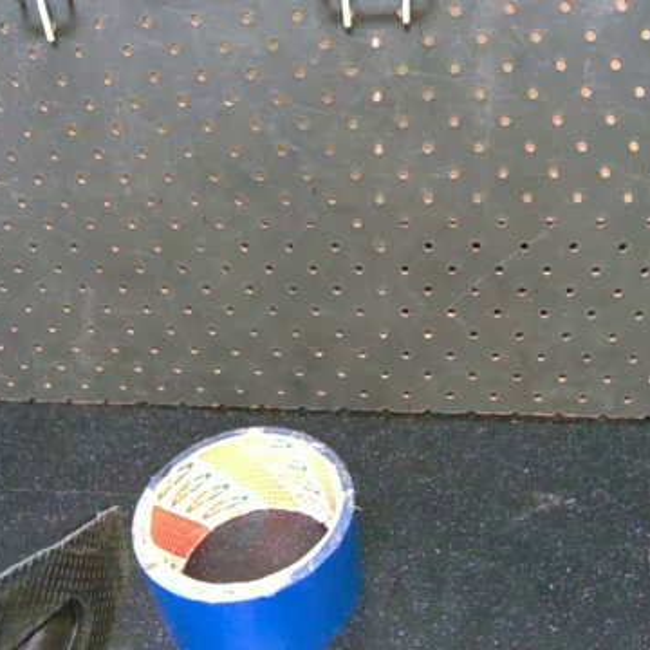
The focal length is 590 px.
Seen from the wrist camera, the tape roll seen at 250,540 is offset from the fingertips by 7.0 centimetres left.
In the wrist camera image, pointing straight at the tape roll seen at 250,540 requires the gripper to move down.
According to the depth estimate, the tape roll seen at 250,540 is 28.2 centimetres from the camera.
